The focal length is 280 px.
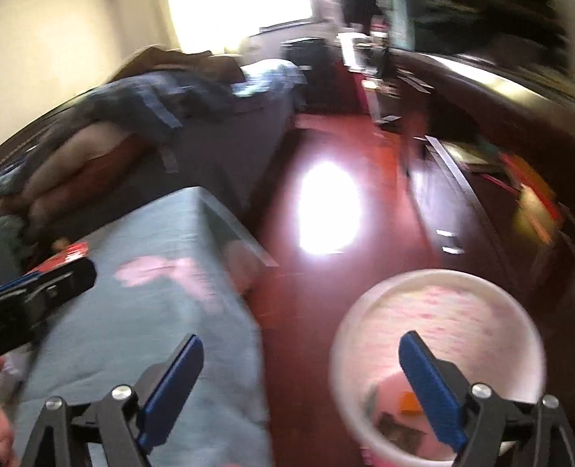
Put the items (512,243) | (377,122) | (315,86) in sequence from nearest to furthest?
(512,243), (377,122), (315,86)

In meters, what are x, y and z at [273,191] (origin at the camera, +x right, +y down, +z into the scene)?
(-0.075, -0.217, 1.395)

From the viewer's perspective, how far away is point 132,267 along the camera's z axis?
28.5 centimetres

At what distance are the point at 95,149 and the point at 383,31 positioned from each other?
1.65 m

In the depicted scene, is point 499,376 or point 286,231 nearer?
point 499,376

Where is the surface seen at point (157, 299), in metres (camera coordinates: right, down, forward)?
(-0.124, 0.060, 0.233)

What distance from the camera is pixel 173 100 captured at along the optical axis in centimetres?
57.9

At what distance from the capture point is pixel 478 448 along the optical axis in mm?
37

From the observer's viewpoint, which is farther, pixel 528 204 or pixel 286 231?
pixel 286 231

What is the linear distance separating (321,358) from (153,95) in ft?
2.52

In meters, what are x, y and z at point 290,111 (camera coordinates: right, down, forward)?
(0.014, -0.875, 1.817)

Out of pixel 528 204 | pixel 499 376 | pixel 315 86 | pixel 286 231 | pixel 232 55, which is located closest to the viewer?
pixel 499 376

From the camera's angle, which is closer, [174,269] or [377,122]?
[174,269]

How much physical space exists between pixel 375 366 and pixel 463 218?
391mm

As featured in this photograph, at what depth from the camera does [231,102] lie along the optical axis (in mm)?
879

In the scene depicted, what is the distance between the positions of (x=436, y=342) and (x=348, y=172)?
117.3 cm

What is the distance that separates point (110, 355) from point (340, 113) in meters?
2.51

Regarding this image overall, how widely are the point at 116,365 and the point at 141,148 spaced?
20.46 inches

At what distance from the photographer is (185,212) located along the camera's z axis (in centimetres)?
35.7

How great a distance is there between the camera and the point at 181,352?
9.1 cm

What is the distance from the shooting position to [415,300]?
0.30 meters

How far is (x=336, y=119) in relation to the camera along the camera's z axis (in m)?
2.18

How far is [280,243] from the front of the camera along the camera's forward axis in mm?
1070
